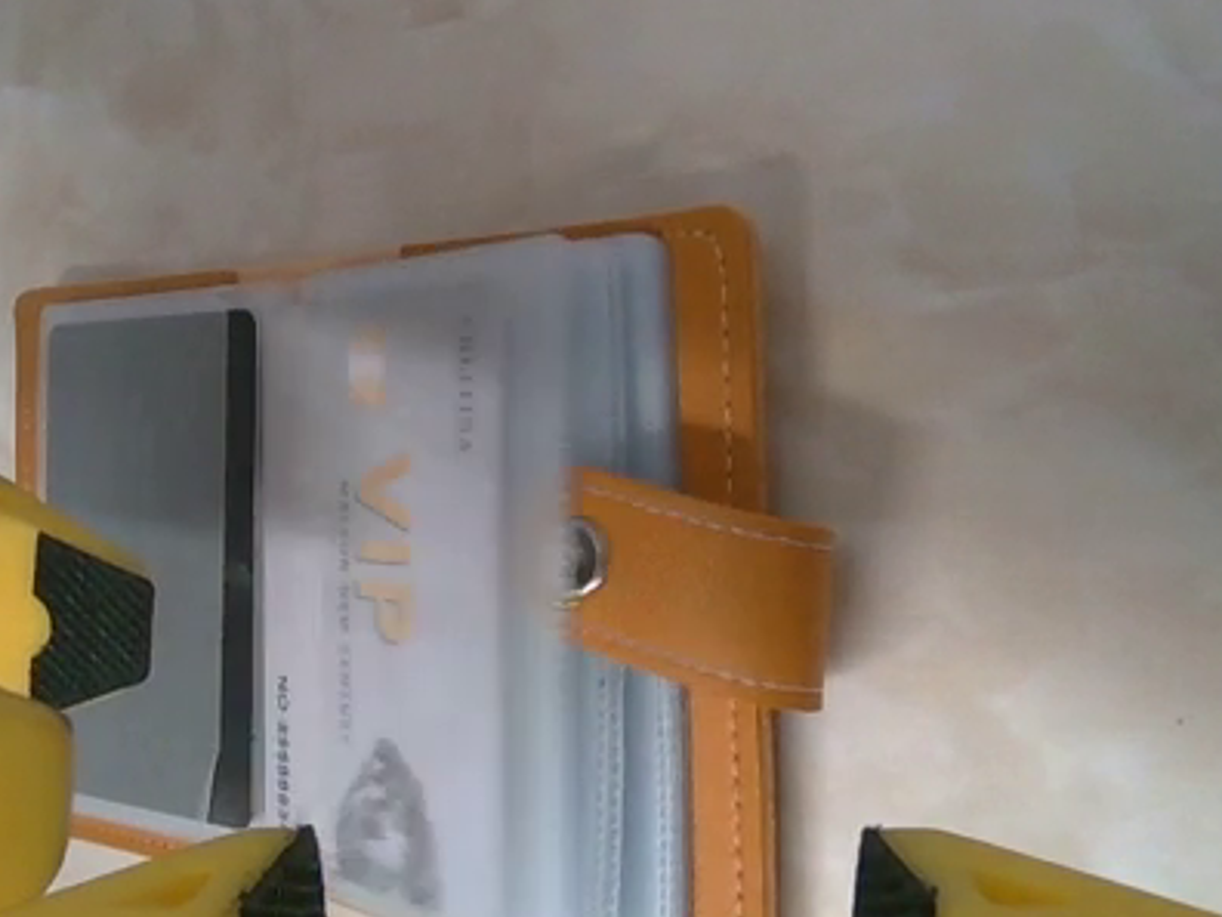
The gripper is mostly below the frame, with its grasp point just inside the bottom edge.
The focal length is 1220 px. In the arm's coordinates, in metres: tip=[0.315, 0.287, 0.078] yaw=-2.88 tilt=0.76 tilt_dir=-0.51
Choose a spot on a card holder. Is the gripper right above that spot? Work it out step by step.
Card holder: at (711, 600)
Going straight down, the gripper lands at: (894, 738)
Offset right in the picture: about -0.014 m
Offset up in the picture: about 0.017 m
Picture right, in the arm's axes = (cos(yaw), sin(yaw)) = (cos(-2.88), sin(-2.88)) = (-0.966, -0.259)
Picture up, in the arm's axes = (-sin(yaw), cos(yaw)) = (0.259, -0.966)
Move = offset right * picture right + offset up * picture up = -0.014 * (-0.966, -0.259) + 0.017 * (0.259, -0.966) = (0.018, -0.013) m
New position = tip + move = (0.315, 0.287) + (0.018, -0.013) = (0.333, 0.274) m
Length of the move = sqrt(0.018^2 + (-0.013)^2) = 0.022 m
Lined up (within 0.02 m)? 0.022 >= 0.02, so no
